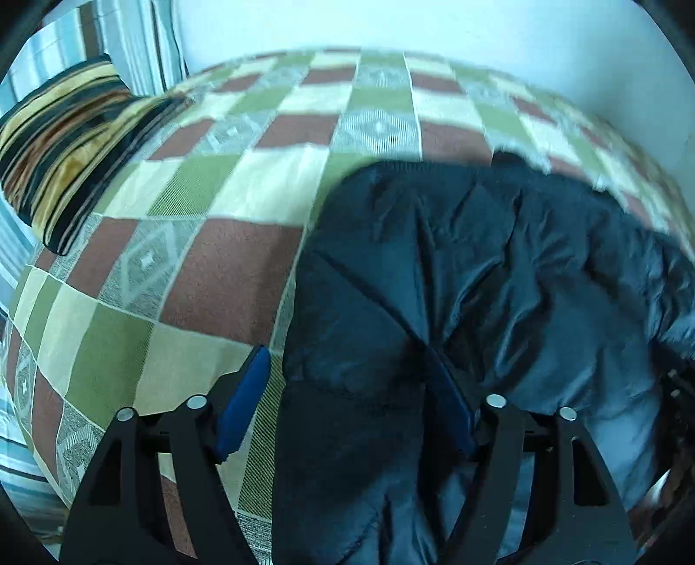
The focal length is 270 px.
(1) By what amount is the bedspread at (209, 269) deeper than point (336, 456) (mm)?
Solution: Seen from the camera, the bedspread at (209, 269) lies further off than point (336, 456) by about 103 mm.
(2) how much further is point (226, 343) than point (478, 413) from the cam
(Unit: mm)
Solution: The depth offset of point (226, 343) relative to point (478, 413) is 96 mm.
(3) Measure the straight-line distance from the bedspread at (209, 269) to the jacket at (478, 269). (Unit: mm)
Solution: Measured in 3D, the distance from the bedspread at (209, 269) to the jacket at (478, 269) is 192 mm.
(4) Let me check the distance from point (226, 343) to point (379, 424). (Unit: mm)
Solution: Between point (226, 343) and point (379, 424), the distance is 116 mm.
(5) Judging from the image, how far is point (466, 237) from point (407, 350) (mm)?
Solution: In the real scene, point (466, 237) and point (407, 350) are separated by 73 mm, point to point.
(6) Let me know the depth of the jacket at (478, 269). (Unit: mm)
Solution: The distance from the camera to the jacket at (478, 269) comes out to 131 mm.
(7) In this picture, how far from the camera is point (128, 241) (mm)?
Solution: From where the picture was taken, point (128, 241) is about 218 mm away.
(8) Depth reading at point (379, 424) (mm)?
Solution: Judging by eye, point (379, 424) is 100 mm from the camera.
